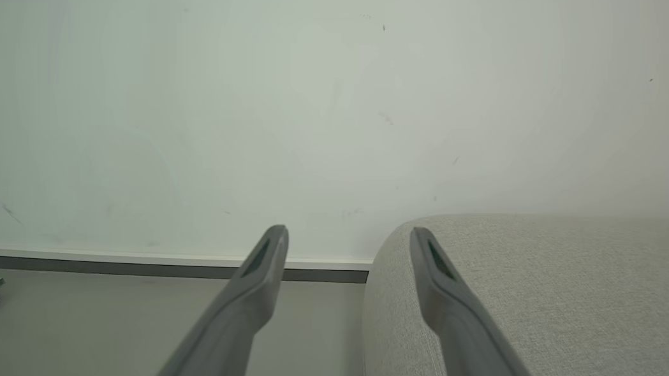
Operator: How far apart, point to point, are the wall seen at <329, 89> and point <267, 124>? Give it in cm. Leave out the unit.
Robot: 14.7
Operator: Estimate the distance from the camera to the wall seen at <329, 89>. Give it in cm. Leave out the unit.
Robot: 63.6
Operator: Estimate, in the real 3D scene, the distance from point <509, 149> to point <360, 28>. Give it in cm. Leave out the unit.
Robot: 39.5
Operator: please estimate depth for point <360, 28>
Give it in cm. Leave out the unit.
Robot: 59.2
Operator: point <554, 0> further than 20 cm from cam
Robot: Yes.
Operator: Point <90, 348> to point <548, 366>, how far? Give it in cm. Leave out the unit.
Robot: 80.7
Operator: Camera-wise, point <482, 269> or point <548, 366>, which is closer?
Robot: point <548, 366>
Operator: For this image, is point <509, 149> less than 100 cm away from the camera?
Robot: Yes.
